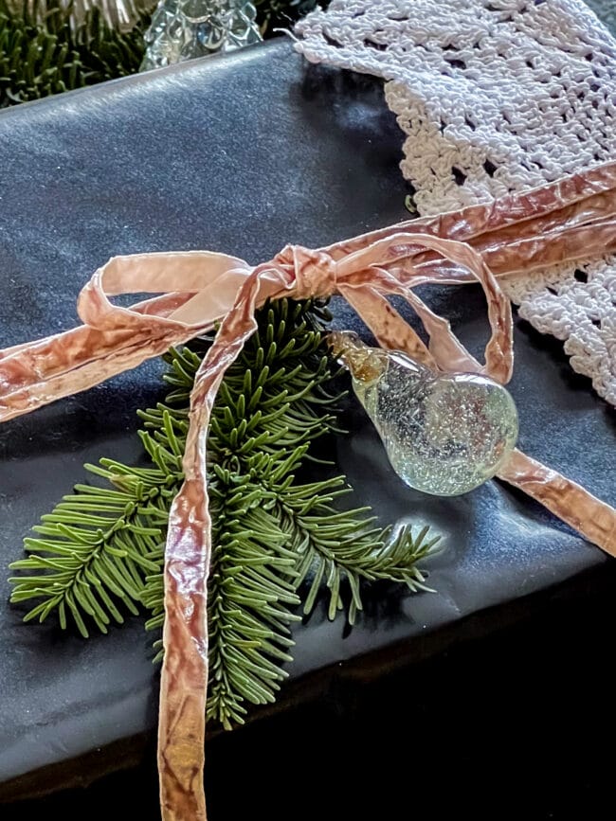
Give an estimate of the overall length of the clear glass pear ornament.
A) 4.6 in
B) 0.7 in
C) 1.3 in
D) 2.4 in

D)

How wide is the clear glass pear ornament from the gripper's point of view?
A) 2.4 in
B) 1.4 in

B)

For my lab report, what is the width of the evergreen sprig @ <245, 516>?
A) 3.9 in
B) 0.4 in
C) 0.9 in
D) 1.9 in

A)

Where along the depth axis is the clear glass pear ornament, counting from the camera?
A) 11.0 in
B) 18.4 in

B)

